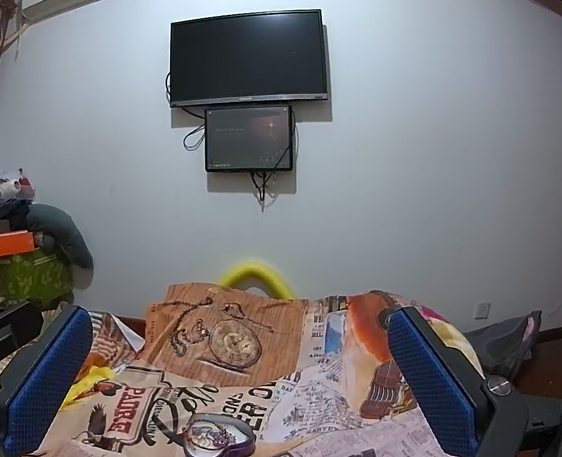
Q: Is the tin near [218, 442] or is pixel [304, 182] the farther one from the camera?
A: pixel [304, 182]
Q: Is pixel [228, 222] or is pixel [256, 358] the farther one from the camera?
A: pixel [228, 222]
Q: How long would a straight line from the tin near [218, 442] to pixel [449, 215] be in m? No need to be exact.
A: 1.5 m
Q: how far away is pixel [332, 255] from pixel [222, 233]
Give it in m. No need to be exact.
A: 0.5 m
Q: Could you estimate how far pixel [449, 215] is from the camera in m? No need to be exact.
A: 1.6 m
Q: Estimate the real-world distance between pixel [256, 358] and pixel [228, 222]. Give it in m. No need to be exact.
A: 0.9 m
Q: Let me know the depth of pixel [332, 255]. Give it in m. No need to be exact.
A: 1.6 m
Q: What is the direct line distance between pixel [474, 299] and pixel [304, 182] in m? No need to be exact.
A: 1.1 m
